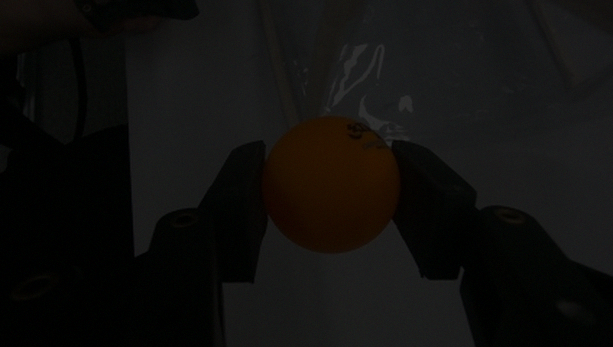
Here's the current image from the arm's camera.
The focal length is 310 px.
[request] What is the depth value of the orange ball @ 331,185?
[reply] 8.9cm
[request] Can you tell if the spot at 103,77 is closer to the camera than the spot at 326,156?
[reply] Nope
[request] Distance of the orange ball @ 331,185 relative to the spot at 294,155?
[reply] 1.5cm
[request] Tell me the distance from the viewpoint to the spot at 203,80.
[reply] 30.5cm
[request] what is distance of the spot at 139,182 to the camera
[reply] 29.1cm
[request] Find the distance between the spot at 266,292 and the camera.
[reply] 25.9cm
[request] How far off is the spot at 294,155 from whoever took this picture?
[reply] 9.4cm
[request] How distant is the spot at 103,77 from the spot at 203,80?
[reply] 103.1cm
